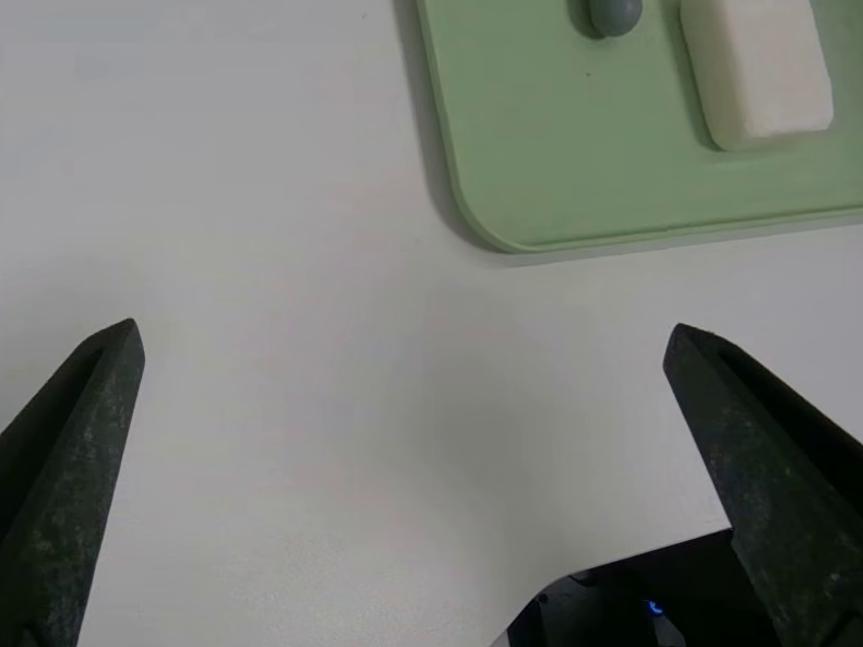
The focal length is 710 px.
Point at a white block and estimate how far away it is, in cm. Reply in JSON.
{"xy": [748, 14], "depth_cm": 33.5}
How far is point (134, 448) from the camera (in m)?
0.27
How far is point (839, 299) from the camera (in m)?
0.37
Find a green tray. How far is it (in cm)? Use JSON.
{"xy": [588, 165], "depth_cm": 33.1}
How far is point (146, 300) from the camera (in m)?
0.27
